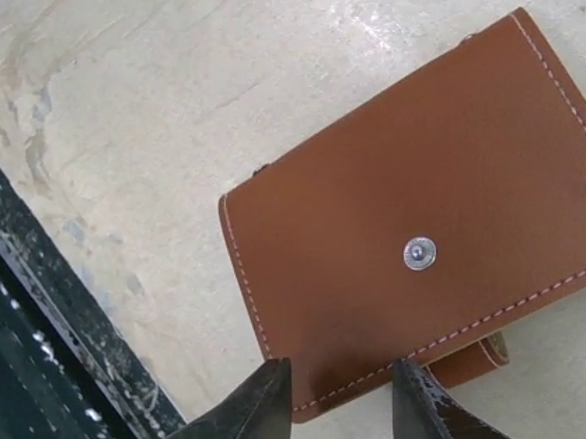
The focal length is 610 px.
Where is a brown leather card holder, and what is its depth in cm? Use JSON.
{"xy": [456, 206], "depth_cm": 14.8}
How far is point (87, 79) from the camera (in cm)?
23.5
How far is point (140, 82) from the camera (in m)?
0.225
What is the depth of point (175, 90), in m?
0.219
